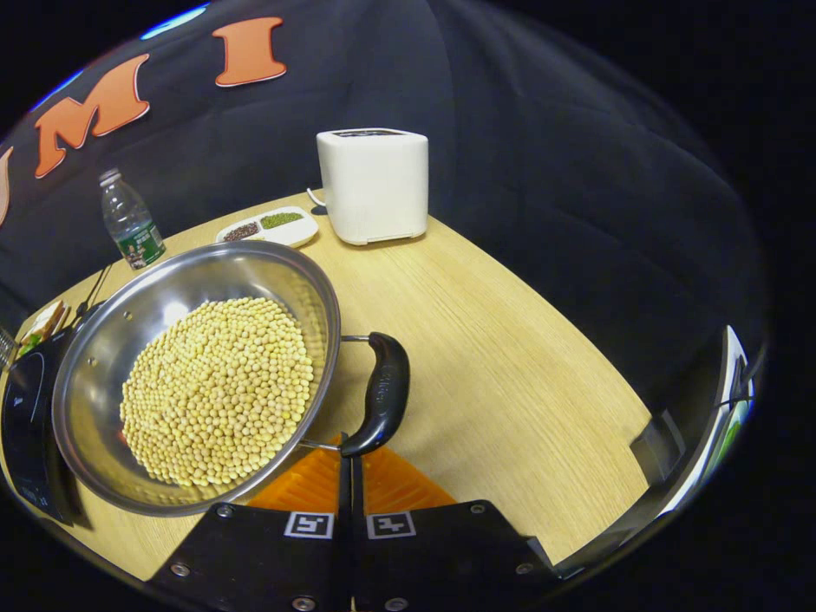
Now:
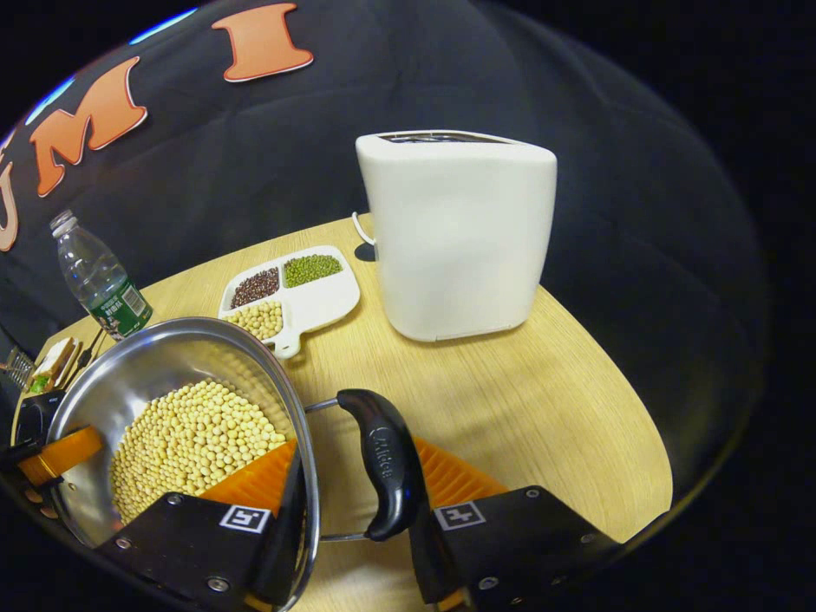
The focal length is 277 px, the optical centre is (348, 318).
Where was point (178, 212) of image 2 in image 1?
[165, 190]
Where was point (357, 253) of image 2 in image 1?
[313, 211]
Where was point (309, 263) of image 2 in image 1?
[279, 217]
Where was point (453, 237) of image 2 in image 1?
[371, 180]
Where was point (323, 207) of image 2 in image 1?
[284, 185]
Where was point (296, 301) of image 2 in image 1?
[273, 235]
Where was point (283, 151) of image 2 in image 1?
[255, 142]
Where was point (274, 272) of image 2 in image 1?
[253, 224]
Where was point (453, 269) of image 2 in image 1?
[372, 197]
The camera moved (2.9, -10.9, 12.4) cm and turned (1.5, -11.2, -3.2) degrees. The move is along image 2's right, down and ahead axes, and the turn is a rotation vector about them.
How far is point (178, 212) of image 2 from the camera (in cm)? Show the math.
Match in image 1: (165, 190)
Lens distortion: too large to triangulate
Depth: about 43.5 cm
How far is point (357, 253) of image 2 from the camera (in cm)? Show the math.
Match in image 1: (313, 211)
Lens distortion: too large to triangulate
Depth: about 34.3 cm
